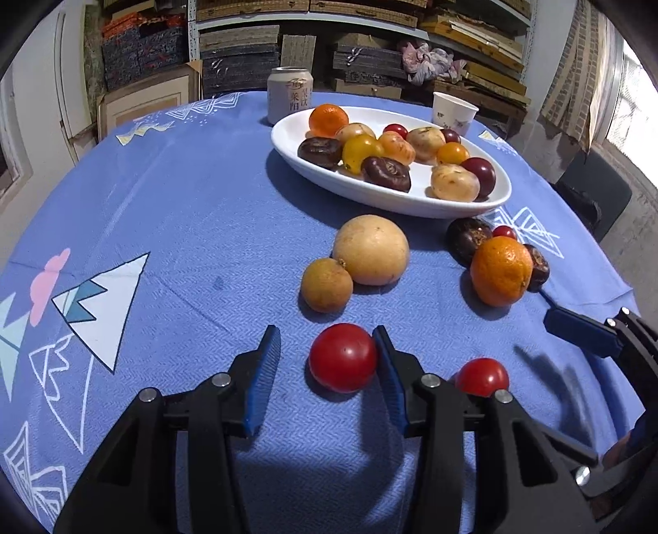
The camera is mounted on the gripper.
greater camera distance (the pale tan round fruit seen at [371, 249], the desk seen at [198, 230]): the desk
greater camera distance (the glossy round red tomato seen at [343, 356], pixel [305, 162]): pixel [305, 162]
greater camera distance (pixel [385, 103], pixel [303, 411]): pixel [385, 103]
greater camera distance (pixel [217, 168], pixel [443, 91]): pixel [443, 91]
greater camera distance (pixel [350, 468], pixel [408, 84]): pixel [408, 84]
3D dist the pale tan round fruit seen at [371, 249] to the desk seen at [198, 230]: 13 cm
